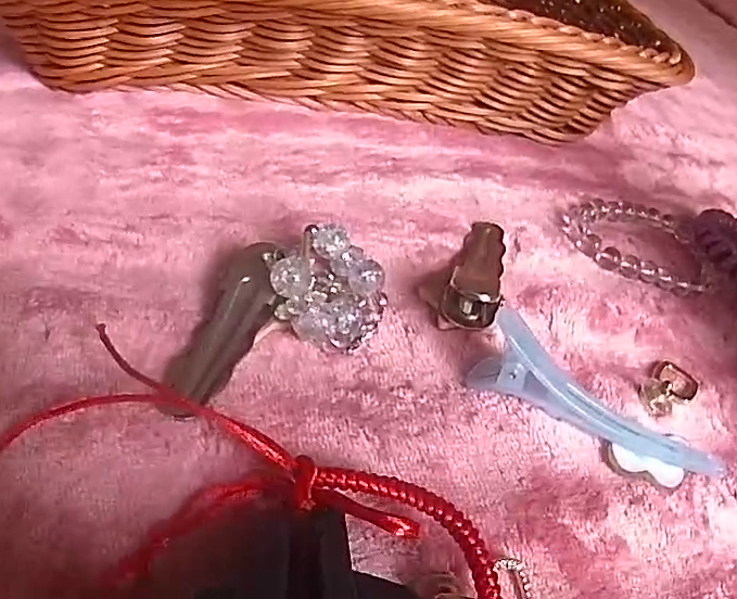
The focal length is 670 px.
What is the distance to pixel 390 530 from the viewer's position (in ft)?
0.40

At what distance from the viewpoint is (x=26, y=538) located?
4.20 inches

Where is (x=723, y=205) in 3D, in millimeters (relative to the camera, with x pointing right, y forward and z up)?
(172, 290, 49)

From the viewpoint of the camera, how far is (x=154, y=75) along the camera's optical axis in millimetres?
230

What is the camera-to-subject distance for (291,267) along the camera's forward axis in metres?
0.16

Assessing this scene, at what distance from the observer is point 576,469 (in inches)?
6.06

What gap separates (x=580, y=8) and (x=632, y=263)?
0.17m

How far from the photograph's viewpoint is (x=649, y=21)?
273mm

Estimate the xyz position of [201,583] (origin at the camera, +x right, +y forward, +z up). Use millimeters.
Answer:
(-30, 110, -51)

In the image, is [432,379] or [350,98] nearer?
[432,379]

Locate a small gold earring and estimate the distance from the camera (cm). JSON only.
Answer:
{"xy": [666, 390], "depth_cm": 18.0}

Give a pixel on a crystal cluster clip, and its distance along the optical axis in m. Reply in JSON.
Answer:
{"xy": [325, 292], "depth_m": 0.167}

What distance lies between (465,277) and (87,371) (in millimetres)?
100

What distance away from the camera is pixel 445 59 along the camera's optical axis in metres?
0.24

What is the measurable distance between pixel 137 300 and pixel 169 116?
0.10 meters

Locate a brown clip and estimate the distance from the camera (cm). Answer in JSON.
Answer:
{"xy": [477, 281], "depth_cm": 18.0}

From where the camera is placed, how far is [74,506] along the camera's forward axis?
0.375 ft

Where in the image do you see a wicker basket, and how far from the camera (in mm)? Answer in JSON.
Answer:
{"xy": [308, 32], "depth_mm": 219}

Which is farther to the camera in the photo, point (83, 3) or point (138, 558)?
point (83, 3)

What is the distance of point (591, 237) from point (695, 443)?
0.08m

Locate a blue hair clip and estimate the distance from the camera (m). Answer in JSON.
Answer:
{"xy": [580, 400], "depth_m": 0.162}

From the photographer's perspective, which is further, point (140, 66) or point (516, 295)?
point (140, 66)

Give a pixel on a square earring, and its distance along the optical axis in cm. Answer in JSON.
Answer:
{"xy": [509, 590], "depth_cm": 12.4}
